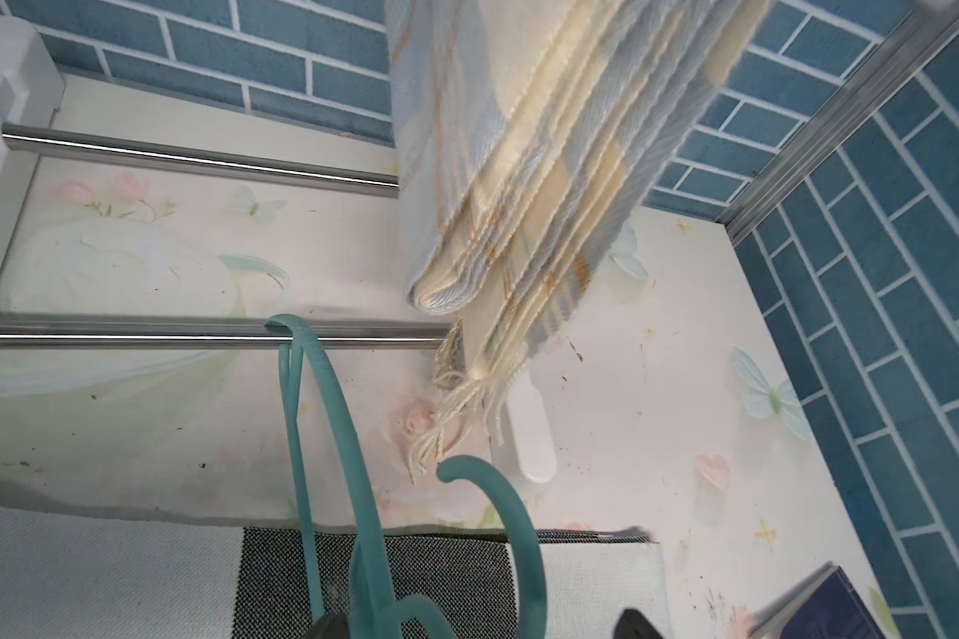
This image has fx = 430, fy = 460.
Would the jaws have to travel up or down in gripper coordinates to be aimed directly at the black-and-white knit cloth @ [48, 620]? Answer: down
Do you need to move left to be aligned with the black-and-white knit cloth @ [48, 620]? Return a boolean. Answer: true
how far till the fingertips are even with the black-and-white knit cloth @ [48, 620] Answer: about 82 millimetres
